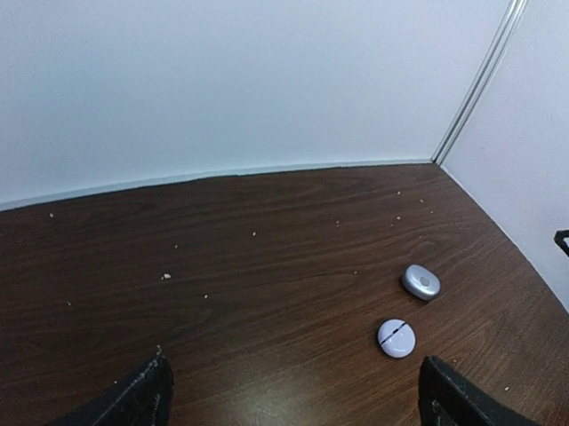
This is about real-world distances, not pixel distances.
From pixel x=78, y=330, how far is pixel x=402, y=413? About 37.3 cm
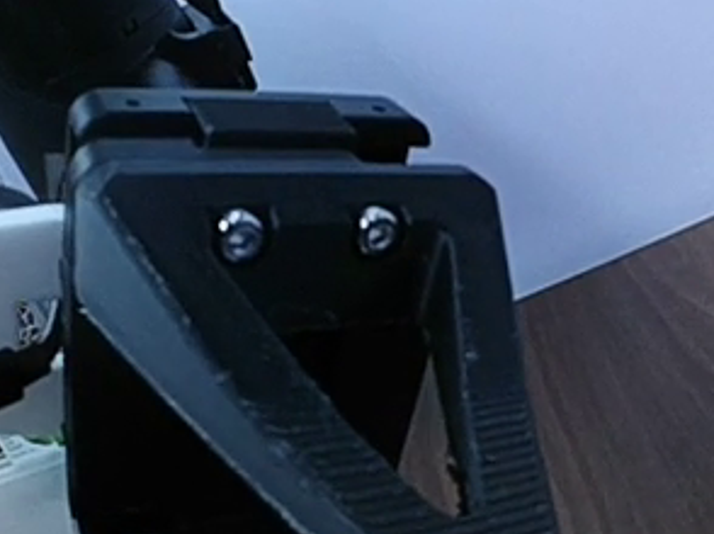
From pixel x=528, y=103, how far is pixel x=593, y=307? About 19.2 cm
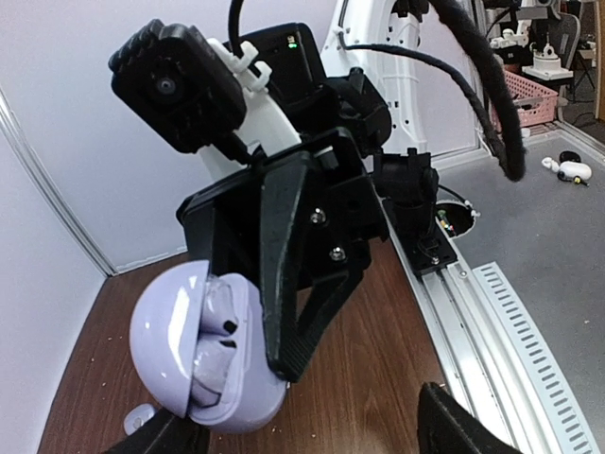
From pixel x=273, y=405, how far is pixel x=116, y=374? About 53.7 cm
